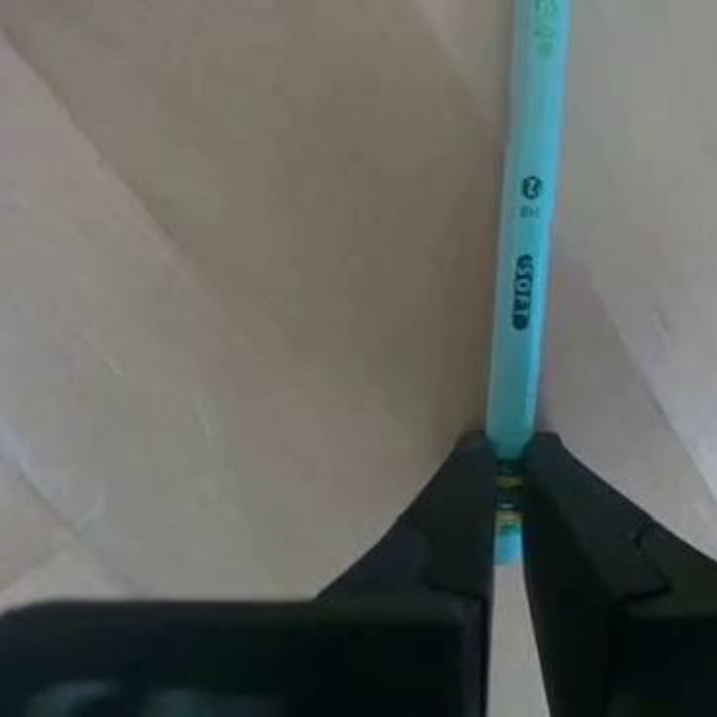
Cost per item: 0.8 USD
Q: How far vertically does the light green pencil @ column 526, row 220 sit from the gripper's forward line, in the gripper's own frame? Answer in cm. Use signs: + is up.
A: 4.3
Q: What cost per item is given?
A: The cost per item is 0.8 USD.
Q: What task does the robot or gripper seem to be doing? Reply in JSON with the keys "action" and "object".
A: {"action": "grasping", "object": "pencil"}
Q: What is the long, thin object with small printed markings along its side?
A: A teal pencil
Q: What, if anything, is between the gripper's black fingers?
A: The end of a pencil
